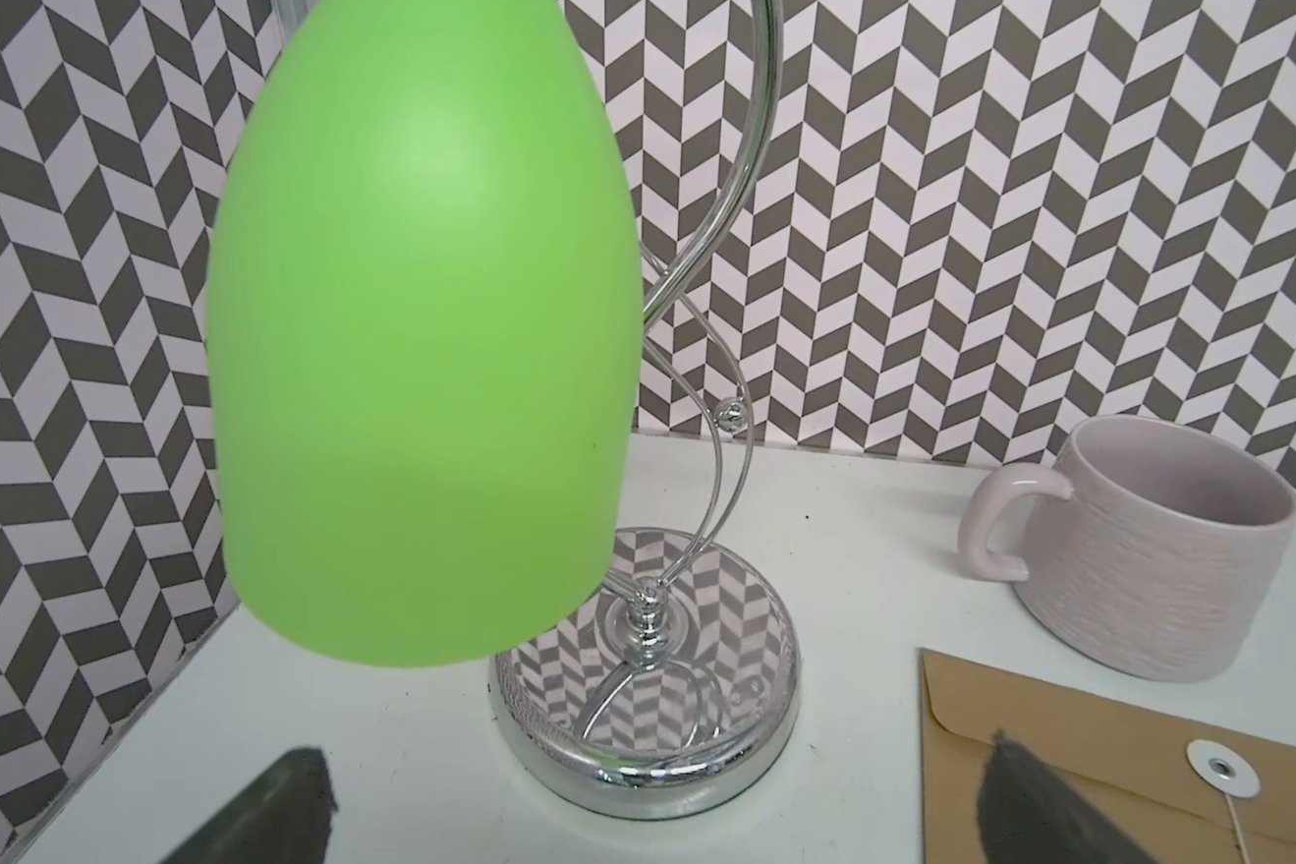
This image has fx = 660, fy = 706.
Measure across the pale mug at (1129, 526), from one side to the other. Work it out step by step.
True size ~ 12.8 cm
Edge pixels: (1070, 646), (1179, 426)
Size in the image = sqrt((1179 - 1070)**2 + (646 - 426)**2) = 246 px
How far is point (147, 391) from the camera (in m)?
0.356
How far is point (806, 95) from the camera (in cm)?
41.6
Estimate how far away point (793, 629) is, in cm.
32.6
